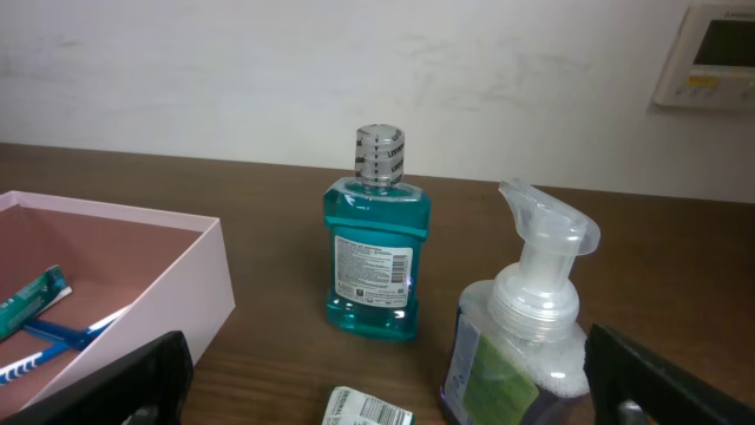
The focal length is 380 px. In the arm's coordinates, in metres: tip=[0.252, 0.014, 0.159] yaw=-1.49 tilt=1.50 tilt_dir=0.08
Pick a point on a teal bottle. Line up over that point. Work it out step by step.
Teal bottle: pixel (375, 208)
Going straight down, the gripper lands: below the image
Gap right in the image ≈ 0.003 m
Gap up in the image ≈ 0.160 m
Image right, in the arm's axes = (cos(yaw), sin(yaw)) = (cos(-1.49), sin(-1.49)) = (0.081, -0.997)
Image up, in the arm's axes = (-sin(yaw), cos(yaw)) = (0.997, 0.081)
Move = gap right · image right + gap up · image up = 0.003 · (0.081, -0.997) + 0.160 · (0.997, 0.081) = (0.160, 0.010) m
Target = tip + move = (0.252, 0.014) + (0.160, 0.010) = (0.412, 0.024) m
Length of the move = √(0.160² + 0.010²) = 0.160 m
Already lined up (within 0.02 m)? 0.160 ≥ 0.02, so no
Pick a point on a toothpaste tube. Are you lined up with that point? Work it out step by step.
Toothpaste tube: pixel (48, 288)
Going straight down, the gripper lands: below the image
Gap right in the image ≈ -0.274 m
Gap up in the image ≈ 0.187 m
Image right, in the arm's axes = (cos(yaw), sin(yaw)) = (cos(-1.49), sin(-1.49)) = (0.081, -0.997)
Image up, in the arm's axes = (-sin(yaw), cos(yaw)) = (0.997, 0.081)
Move = gap right · image right + gap up · image up = -0.274 · (0.081, -0.997) + 0.187 · (0.997, 0.081) = (0.164, 0.288) m
Target = tip + move = (0.252, 0.014) + (0.164, 0.288) = (0.416, 0.302) m
Length of the move = √(0.164² + 0.288²) = 0.331 m
Lined up (within 0.02 m)? 0.331 ≥ 0.02, so no
